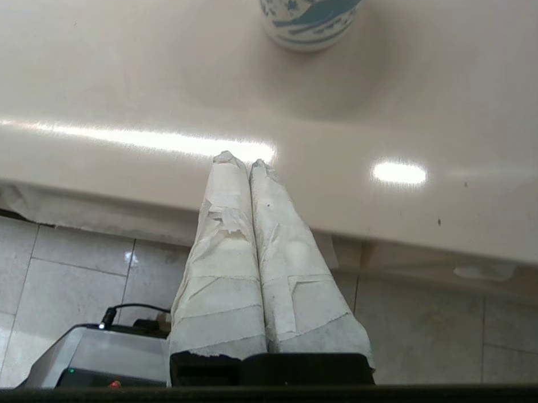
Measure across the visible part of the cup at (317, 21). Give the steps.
Actual size ~ 4.8 cm
Endpoints: (261, 21), (352, 21)
Size in pixels = 352 - 261 = 91 px
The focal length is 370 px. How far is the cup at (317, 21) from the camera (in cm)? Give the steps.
Depth = focal length * actual size / size in pixels = 370 * 4.8 / 91 = 19.5 cm
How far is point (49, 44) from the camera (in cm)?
22.3
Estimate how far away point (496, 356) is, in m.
0.96
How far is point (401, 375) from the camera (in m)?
0.99
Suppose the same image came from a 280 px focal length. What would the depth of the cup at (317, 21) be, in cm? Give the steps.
Depth = focal length * actual size / size in pixels = 280 * 4.8 / 91 = 14.8 cm
